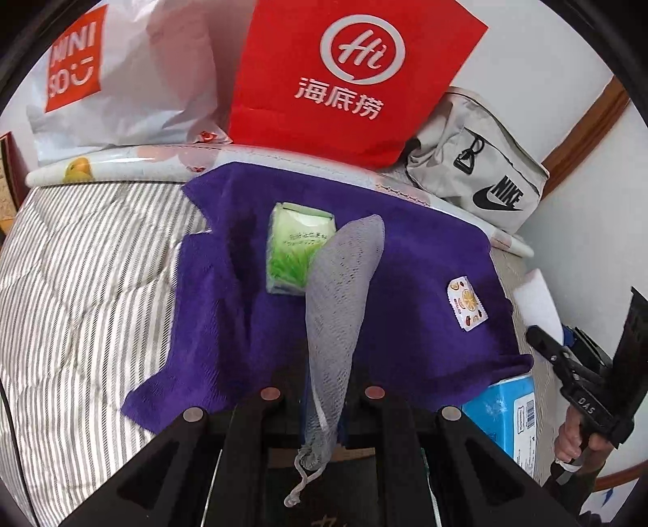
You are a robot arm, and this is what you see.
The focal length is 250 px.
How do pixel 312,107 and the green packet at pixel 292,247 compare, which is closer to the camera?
The green packet at pixel 292,247
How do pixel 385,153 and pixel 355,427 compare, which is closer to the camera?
Pixel 355,427
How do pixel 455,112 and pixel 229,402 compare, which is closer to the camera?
Pixel 229,402
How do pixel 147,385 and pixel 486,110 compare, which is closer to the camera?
Pixel 147,385
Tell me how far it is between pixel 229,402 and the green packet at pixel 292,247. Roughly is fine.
5 in
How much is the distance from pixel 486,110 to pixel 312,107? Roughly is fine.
10 in
